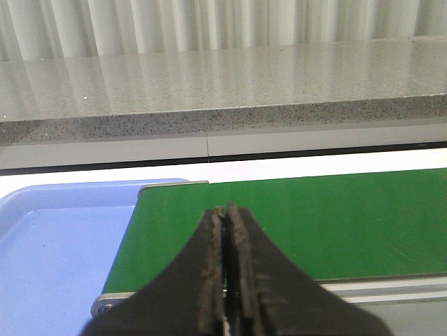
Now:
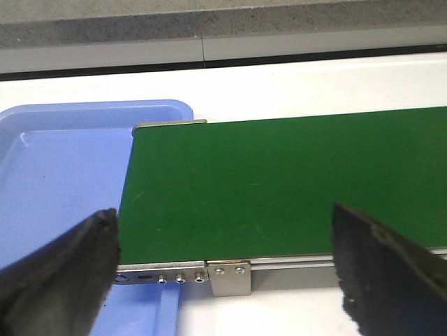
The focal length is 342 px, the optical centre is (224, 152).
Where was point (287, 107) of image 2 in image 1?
hidden
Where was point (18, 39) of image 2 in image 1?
[46, 134]
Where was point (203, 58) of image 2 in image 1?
[208, 154]
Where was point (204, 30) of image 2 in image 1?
[209, 126]
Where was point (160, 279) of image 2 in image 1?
hidden
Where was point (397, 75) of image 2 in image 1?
[386, 163]
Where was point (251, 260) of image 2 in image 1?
hidden
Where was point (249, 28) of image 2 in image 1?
[248, 124]
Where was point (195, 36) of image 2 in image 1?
[201, 131]
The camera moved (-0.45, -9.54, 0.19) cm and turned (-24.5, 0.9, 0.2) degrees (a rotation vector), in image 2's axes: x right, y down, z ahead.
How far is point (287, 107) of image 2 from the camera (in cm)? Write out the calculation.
Same point in image 1: hidden, so can't triangulate
Estimated depth ≈ 46.0 cm
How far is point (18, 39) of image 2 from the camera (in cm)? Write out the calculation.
Same point in image 1: (46, 134)
Lens distortion: small
Corrected for the turn = (46, 134) rotated by (24.5, -0.9, -0.2) degrees = (16, -26)
Disparity in y = -26 − 39 = -65 px
Pixels from centre = -26 − 152 = -178 px
Depth = (focal length × move down − pixels from centre × move ahead) ÷ disparity = (342 × (-9.54) − (-178) × 0.19) ÷ (-65) = (-3262.68 − (-33.82)) ÷ (-65) = -3228.86 ÷ (-65) = 49.7 cm
